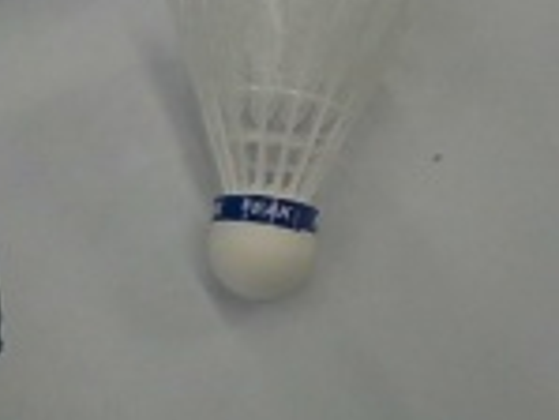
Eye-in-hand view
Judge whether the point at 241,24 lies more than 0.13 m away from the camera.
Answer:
Yes
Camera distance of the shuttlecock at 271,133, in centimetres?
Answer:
19.3 cm
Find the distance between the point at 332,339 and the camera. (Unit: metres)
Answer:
0.205 m
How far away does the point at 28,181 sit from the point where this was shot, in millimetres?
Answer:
225 mm
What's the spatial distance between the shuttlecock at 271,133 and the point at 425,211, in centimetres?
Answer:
5.2 cm
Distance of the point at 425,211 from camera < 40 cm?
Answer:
Yes
